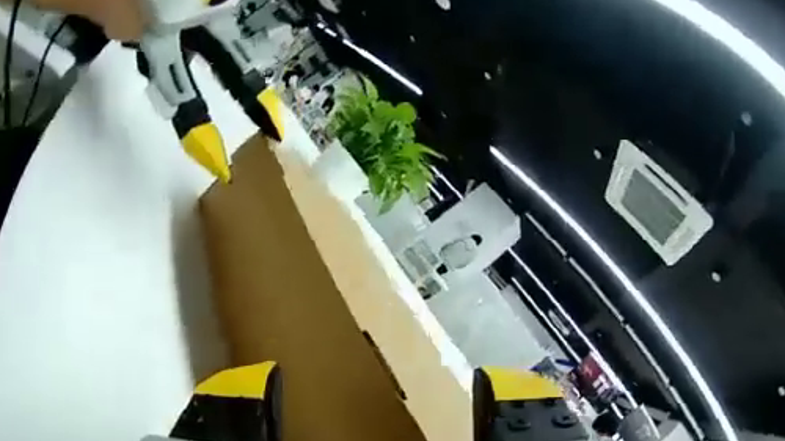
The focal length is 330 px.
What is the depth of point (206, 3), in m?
0.17
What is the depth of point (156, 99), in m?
0.19
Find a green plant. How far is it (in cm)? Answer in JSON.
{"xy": [374, 127], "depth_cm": 78.8}
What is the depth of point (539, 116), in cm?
286.4
